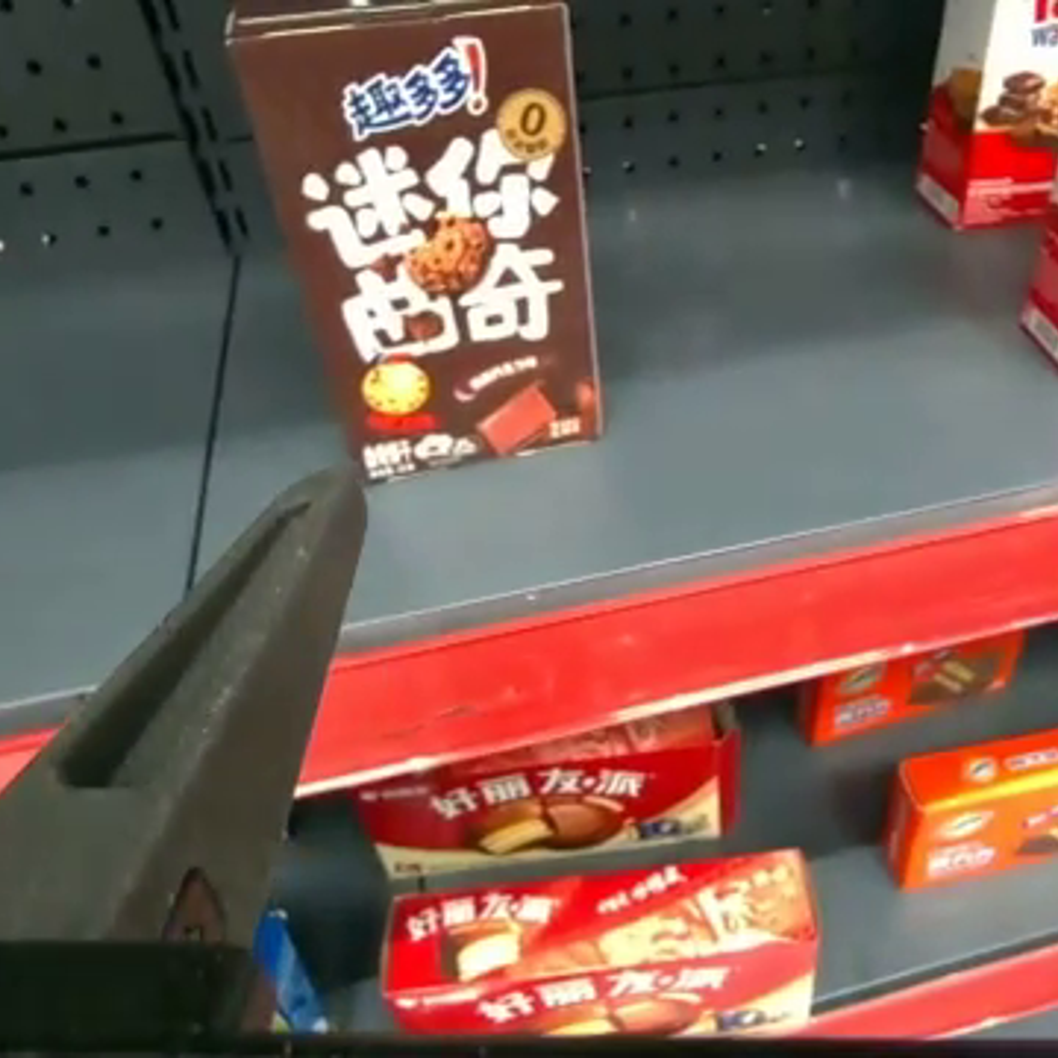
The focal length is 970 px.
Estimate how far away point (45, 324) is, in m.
0.41
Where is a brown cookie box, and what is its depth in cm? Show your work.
Pixel: (415, 236)
Edge pixels: (289, 242), (582, 216)
Size in pixels = sqrt((582 - 289)**2 + (242 - 216)**2) = 294 px
Physical size ~ 7.8 cm
Depth = focal length * physical size / size in pixels = 970 * 7.8 / 294 = 25.7 cm
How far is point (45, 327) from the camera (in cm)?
40.5
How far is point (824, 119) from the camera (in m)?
0.46
